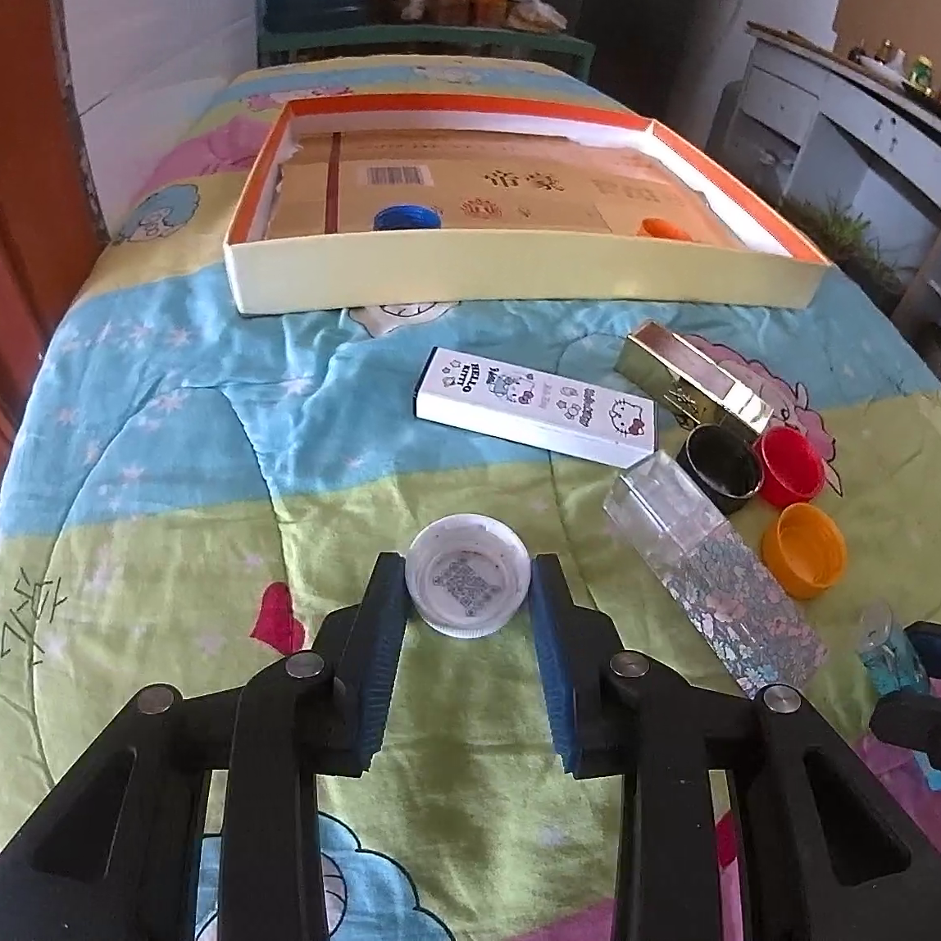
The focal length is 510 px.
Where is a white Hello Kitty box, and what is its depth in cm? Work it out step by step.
Pixel: (537, 405)
Edge pixels: (420, 380), (656, 439)
Size in the image = √((656 - 420)² + (439 - 380)²) = 243 px
Real size ≈ 7.7 cm
Distance from the camera = focal length · real size / size in the image = 510 · 7.7 / 243 = 16.2 cm
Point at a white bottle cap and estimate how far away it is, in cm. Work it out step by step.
Pixel: (467, 575)
Edge pixels: (466, 514), (470, 639)
Size in the image = √((470 - 466)² + (639 - 514)²) = 125 px
Real size ≈ 3.1 cm
Distance from the camera = focal length · real size / size in the image = 510 · 3.1 / 125 = 12.6 cm
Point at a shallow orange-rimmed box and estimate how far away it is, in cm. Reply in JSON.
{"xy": [523, 276], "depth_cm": 19.6}
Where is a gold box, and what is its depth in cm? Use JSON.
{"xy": [695, 384], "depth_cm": 16.3}
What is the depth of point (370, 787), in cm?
9.3
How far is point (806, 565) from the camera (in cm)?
13.5
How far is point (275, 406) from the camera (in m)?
0.16
